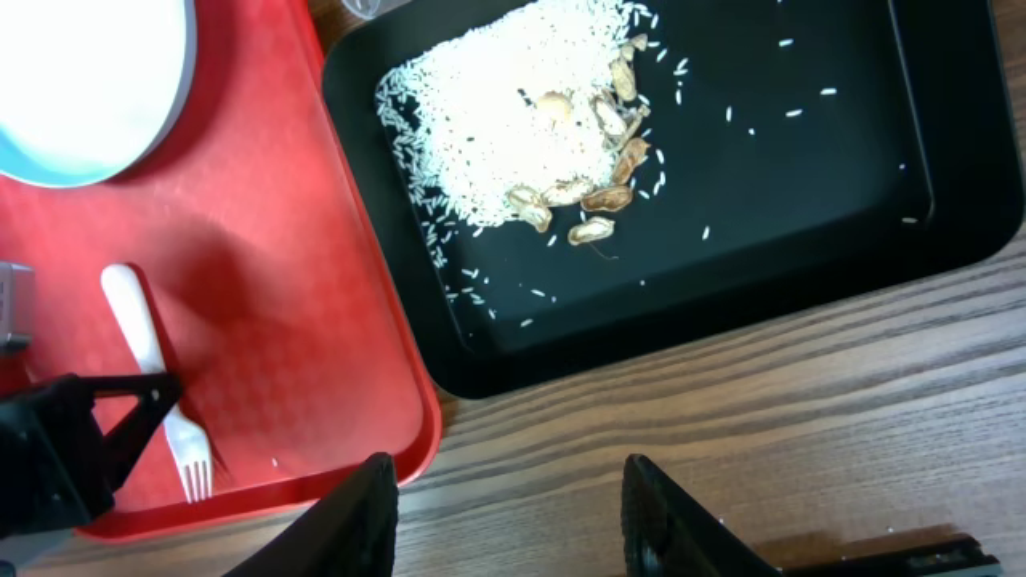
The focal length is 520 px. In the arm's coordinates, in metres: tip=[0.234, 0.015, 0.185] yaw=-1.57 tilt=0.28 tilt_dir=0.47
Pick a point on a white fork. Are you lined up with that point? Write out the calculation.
White fork: at (122, 287)
Spot straight below the gripper: (556, 289)
Gap right in the image ≈ -0.267 m
Gap up in the image ≈ -0.006 m
Image right, in the arm's axes = (cos(yaw), sin(yaw)) = (cos(-1.57), sin(-1.57)) = (0.001, -1.000)
Image up, in the arm's axes = (-sin(yaw), cos(yaw)) = (1.000, 0.001)
Move = gap right * image right + gap up * image up = -0.267 * (0.001, -1.000) + (-0.006) * (1.000, 0.001) = (-0.006, 0.267) m
Goal = tip + move = (0.234, 0.015) + (-0.006, 0.267) = (0.228, 0.282) m
Distance to move = sqrt((-0.006)^2 + 0.267^2) = 0.267 m
Lined up (within 0.02 m)? 0.267 >= 0.02, so no
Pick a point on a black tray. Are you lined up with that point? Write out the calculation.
Black tray: at (836, 225)
Spot straight below the gripper: (556, 289)
Gap right in the image ≈ 0.138 m
Gap up in the image ≈ 0.036 m
Image right, in the arm's axes = (cos(yaw), sin(yaw)) = (cos(-1.57), sin(-1.57)) = (0.001, -1.000)
Image up, in the arm's axes = (-sin(yaw), cos(yaw)) = (1.000, 0.001)
Move = gap right * image right + gap up * image up = 0.138 * (0.001, -1.000) + 0.036 * (1.000, 0.001) = (0.036, -0.138) m
Goal = tip + move = (0.234, 0.015) + (0.036, -0.138) = (0.270, -0.123) m
Distance to move = sqrt(0.036^2 + (-0.138)^2) = 0.143 m
Lined up (within 0.02 m)? 0.143 >= 0.02, so no
